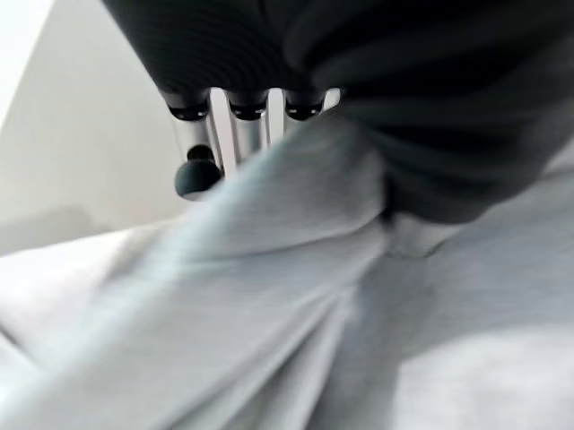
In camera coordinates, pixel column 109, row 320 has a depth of 64 mm.
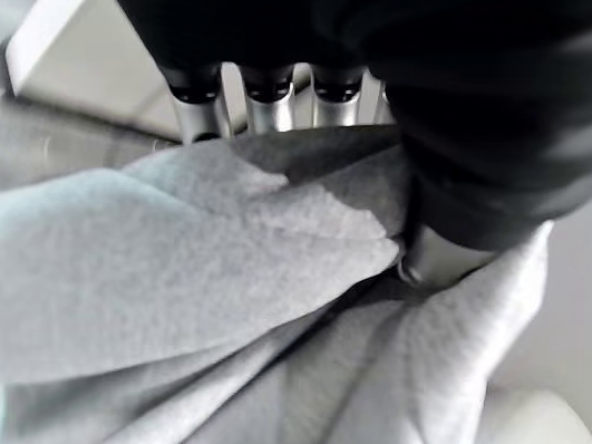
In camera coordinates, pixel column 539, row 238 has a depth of 83 mm.
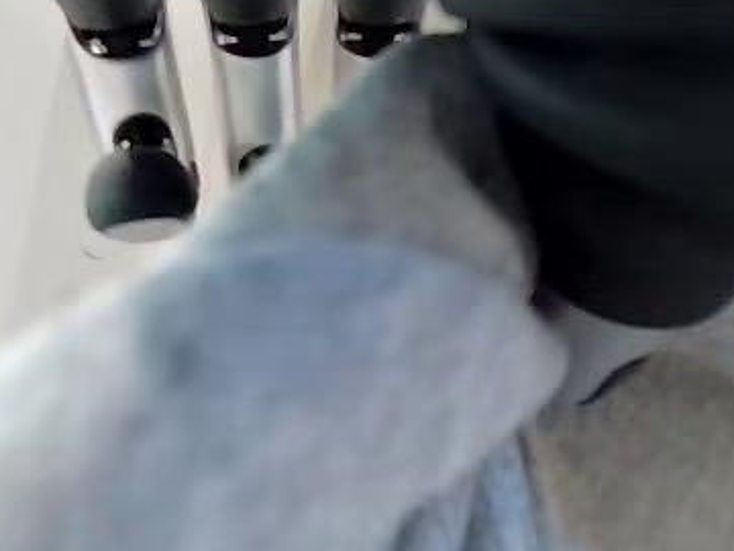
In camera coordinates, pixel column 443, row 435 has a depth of 66 mm.
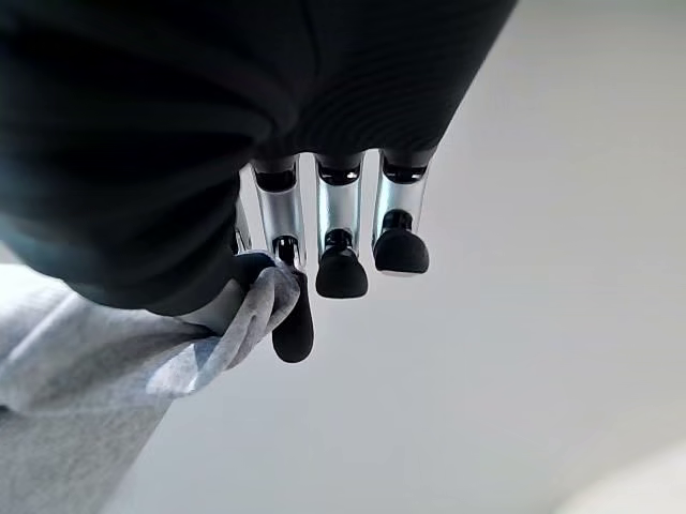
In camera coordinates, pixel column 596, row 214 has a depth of 429 mm.
